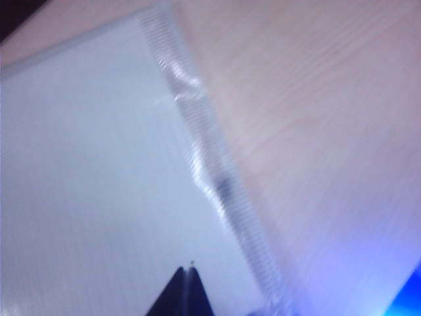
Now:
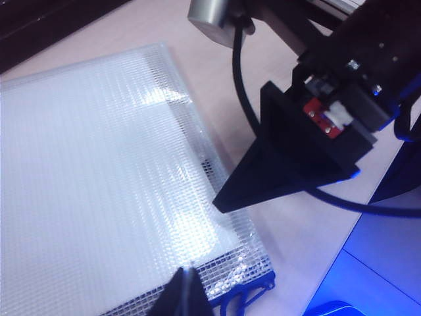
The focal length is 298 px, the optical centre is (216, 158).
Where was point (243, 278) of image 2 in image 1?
out of view
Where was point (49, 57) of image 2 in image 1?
[32, 34]
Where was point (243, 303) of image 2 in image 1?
out of view
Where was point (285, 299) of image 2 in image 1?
out of view
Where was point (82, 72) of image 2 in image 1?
[71, 54]
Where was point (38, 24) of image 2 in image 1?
out of view
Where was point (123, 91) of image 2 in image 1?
[121, 81]
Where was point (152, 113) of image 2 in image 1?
[157, 113]
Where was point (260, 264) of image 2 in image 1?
out of view
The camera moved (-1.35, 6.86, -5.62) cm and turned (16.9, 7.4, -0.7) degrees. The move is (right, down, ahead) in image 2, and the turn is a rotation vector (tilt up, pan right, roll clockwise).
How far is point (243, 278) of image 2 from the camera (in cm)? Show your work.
Same point in image 1: out of view, so can't triangulate
Estimated depth: about 19.3 cm
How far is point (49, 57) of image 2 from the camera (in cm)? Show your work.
Same point in image 1: (32, 34)
Lens distortion: small
Corrected for the turn = (32, 34) rotated by (-16.9, -7.4, 0.7) degrees = (-7, 120)
Shift in y = 120 - 57 = 63 px
Pixels from centre = 120 - 158 = -38 px
Depth = (focal length * move down - pixels from centre * move ahead) / shift = (298 * 6.86 - (-38) * (-5.62)) / 63 = (2044.28 - 213.56) / 63 = 1830.72 / 63 = 29.1 cm
